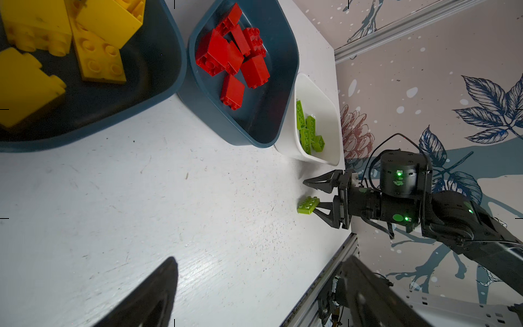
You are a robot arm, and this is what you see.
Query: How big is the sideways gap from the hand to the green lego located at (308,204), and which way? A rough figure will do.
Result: 12 cm to the right
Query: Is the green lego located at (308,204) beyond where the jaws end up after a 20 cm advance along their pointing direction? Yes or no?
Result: Yes
